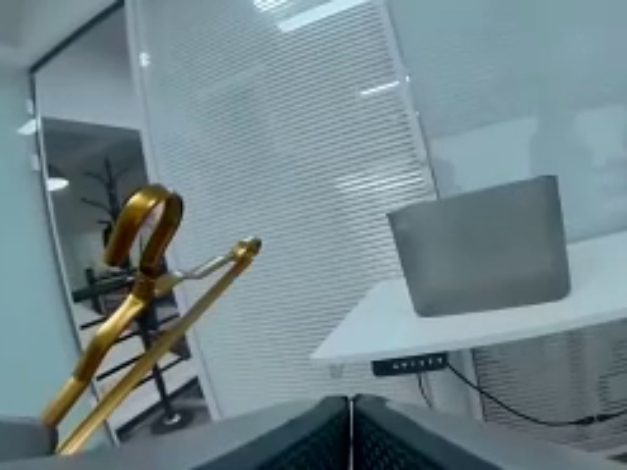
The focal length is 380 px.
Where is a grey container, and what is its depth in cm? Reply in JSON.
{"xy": [478, 247], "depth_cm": 70.7}
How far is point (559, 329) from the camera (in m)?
0.576
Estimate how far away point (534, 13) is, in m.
1.111
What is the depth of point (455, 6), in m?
1.180
